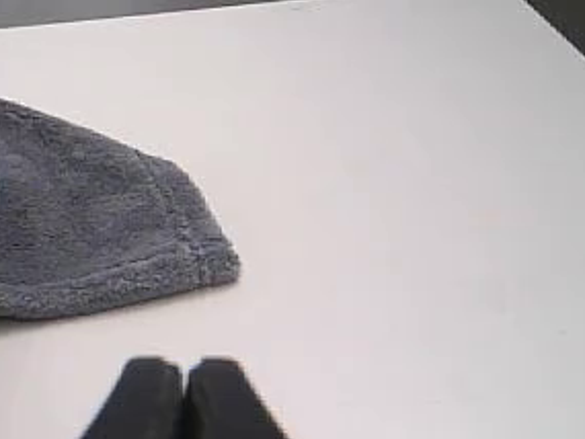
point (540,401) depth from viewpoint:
14.9 in
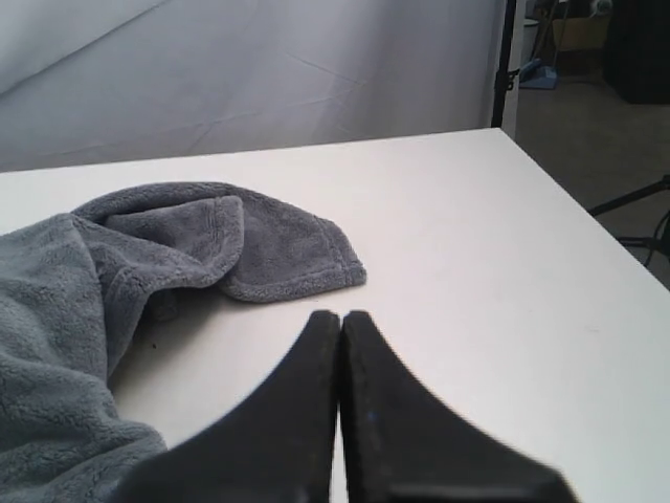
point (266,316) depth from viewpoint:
15.9 in
